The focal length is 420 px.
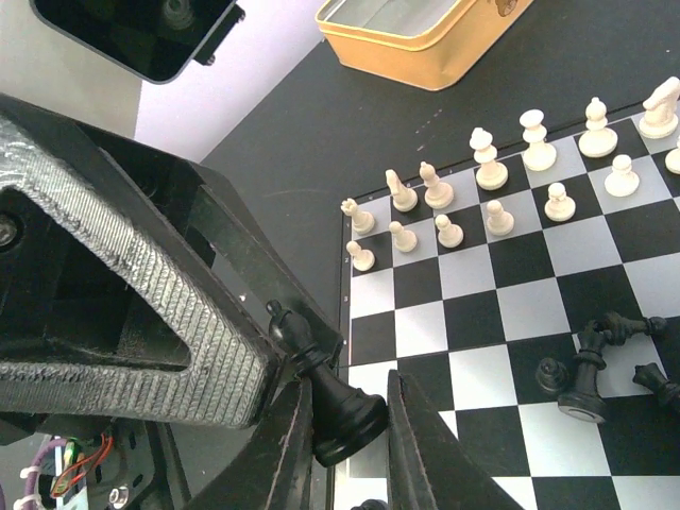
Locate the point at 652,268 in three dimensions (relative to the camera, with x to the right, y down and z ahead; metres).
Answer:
(0.156, 0.006, 0.202)

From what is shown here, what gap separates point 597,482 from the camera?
17.4cm

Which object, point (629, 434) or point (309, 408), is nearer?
point (309, 408)

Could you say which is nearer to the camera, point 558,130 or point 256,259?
point 256,259

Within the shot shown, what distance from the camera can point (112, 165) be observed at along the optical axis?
8.9 cm

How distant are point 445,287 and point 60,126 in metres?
0.214

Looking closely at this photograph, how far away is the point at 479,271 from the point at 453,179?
0.255ft

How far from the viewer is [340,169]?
387mm

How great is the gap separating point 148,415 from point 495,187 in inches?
9.74

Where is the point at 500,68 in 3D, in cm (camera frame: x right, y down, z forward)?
(13.9, -15.8, 34.6)

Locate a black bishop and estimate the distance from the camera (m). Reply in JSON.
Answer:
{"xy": [342, 409], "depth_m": 0.085}

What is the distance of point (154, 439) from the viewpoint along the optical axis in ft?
1.081

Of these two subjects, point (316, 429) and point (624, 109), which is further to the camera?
point (624, 109)

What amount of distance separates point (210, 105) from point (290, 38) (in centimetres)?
14.8

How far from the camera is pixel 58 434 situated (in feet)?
1.076

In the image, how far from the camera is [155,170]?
120 millimetres

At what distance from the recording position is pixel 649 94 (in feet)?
0.871

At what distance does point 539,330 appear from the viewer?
21.5 centimetres
